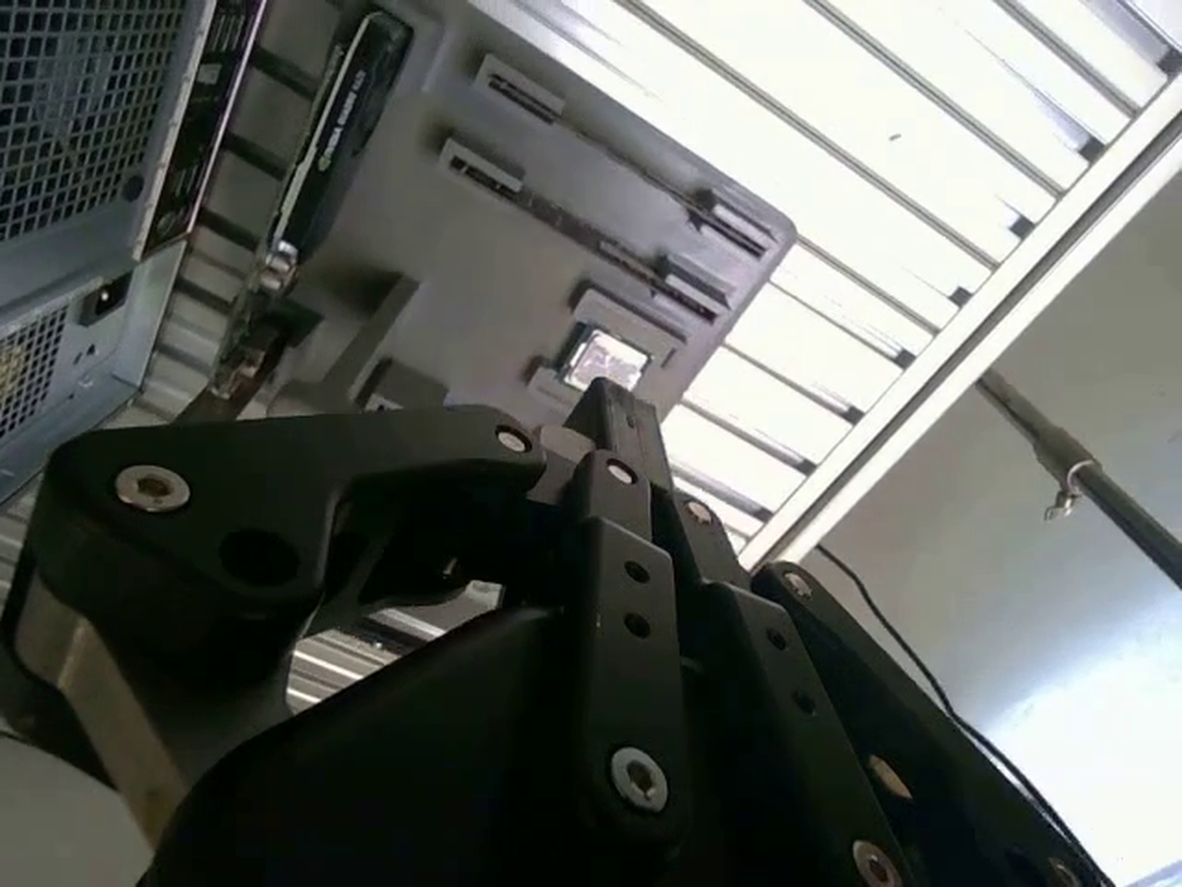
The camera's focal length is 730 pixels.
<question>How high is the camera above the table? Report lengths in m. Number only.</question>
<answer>0.348</answer>
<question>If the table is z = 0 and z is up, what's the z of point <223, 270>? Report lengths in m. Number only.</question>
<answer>0.000</answer>
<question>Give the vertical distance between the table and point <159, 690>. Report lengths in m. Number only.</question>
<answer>0.304</answer>
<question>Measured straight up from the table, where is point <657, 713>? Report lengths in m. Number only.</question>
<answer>0.301</answer>
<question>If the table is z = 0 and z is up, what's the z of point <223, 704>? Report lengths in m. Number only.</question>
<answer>0.303</answer>
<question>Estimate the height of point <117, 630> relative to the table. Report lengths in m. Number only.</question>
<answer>0.300</answer>
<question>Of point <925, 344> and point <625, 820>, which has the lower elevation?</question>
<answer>point <925, 344></answer>
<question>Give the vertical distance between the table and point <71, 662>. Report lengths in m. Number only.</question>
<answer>0.299</answer>
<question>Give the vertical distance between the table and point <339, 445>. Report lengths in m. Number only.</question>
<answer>0.271</answer>
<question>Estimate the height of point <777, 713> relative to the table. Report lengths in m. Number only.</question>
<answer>0.296</answer>
